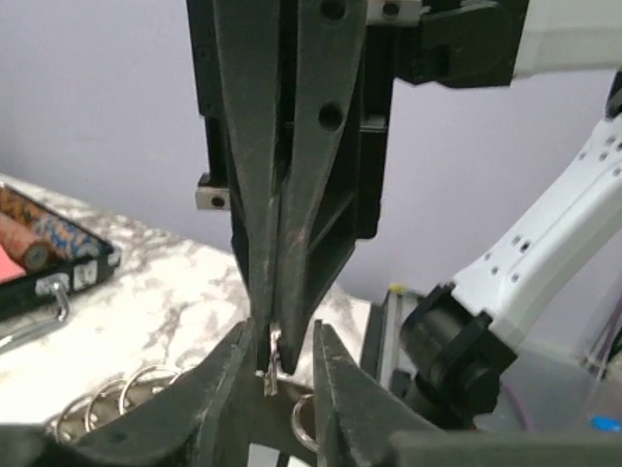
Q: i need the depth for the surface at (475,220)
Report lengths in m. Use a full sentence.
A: Relative to the camera, the surface at (475,220) sits at a depth of 0.733m.
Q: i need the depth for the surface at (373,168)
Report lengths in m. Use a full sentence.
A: Relative to the camera, the surface at (373,168) sits at a depth of 0.216m.
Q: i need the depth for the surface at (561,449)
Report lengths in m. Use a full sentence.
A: Relative to the camera, the surface at (561,449) sits at a depth of 0.033m.
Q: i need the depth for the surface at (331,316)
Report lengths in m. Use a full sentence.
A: Relative to the camera, the surface at (331,316) sits at a depth of 0.681m.
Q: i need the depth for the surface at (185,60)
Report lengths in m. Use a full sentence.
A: Relative to the camera, the surface at (185,60) sits at a depth of 0.731m.
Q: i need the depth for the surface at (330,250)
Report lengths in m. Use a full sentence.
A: Relative to the camera, the surface at (330,250) sits at a depth of 0.212m.
